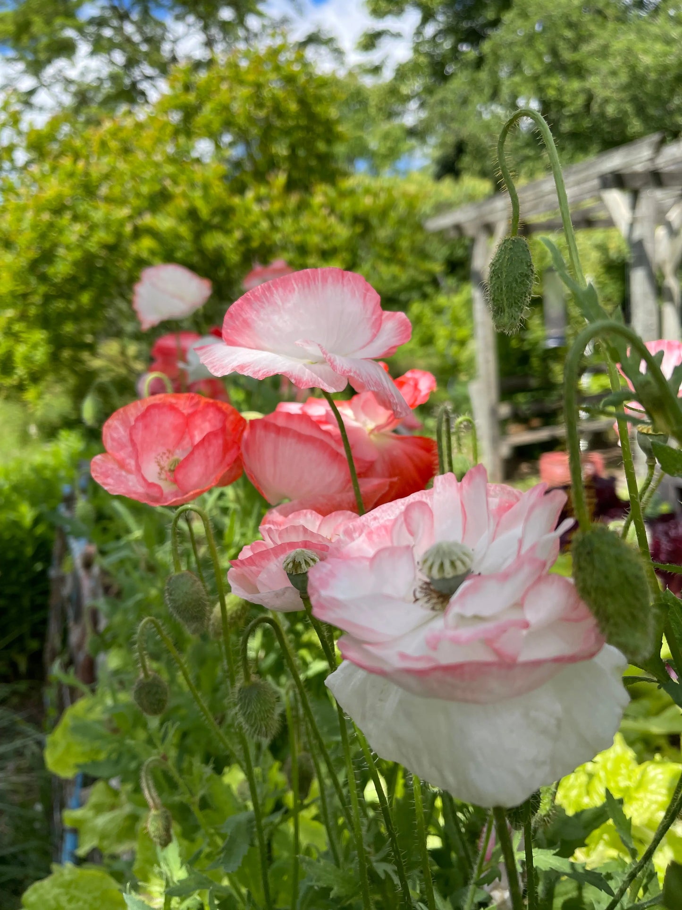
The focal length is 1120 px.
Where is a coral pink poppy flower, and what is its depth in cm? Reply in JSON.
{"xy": [469, 640], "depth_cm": 21.5}
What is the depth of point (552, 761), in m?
0.222
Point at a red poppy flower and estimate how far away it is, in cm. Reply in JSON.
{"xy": [170, 448], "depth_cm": 40.8}
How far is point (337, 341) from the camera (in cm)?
33.7
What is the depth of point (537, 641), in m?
0.221
